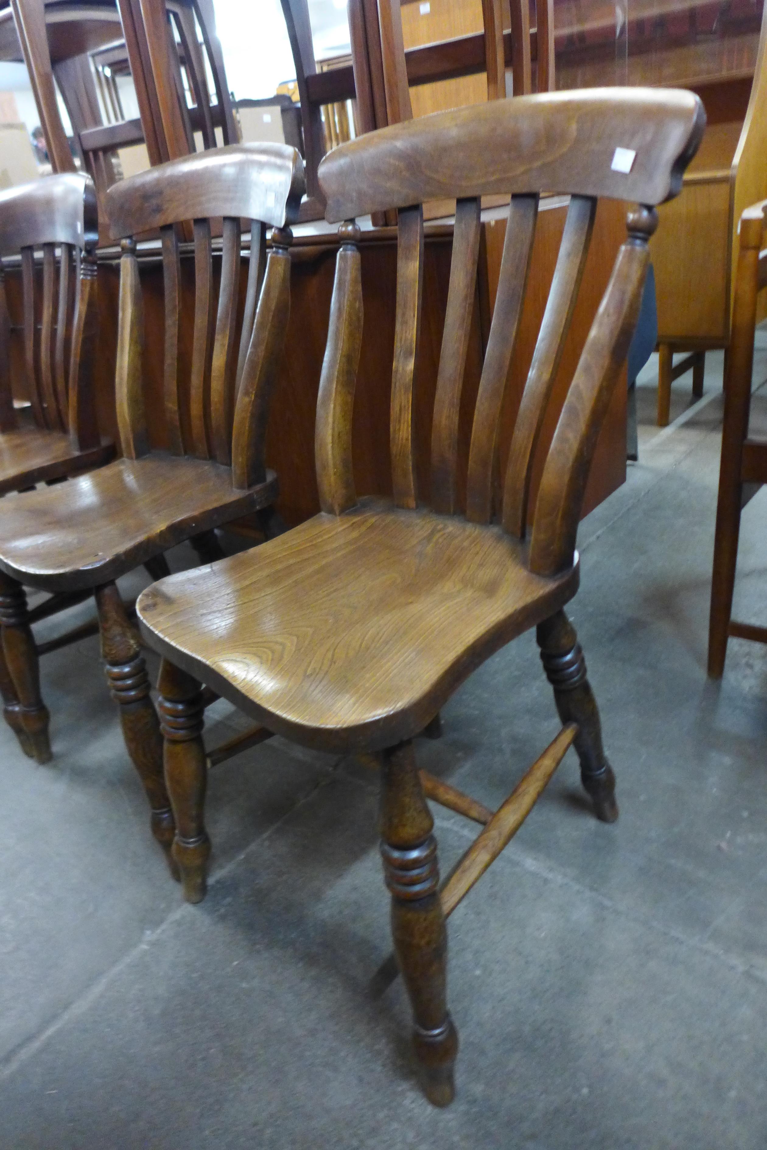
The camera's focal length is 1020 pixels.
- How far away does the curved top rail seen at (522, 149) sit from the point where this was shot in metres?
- I'd say 1.050 m.
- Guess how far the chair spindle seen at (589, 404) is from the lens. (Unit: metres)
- Roughly 0.991 m from the viewpoint.
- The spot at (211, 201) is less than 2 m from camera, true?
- Yes
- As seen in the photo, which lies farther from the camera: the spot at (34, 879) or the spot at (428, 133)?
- The spot at (34, 879) is more distant.
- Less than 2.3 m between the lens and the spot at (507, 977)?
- Yes
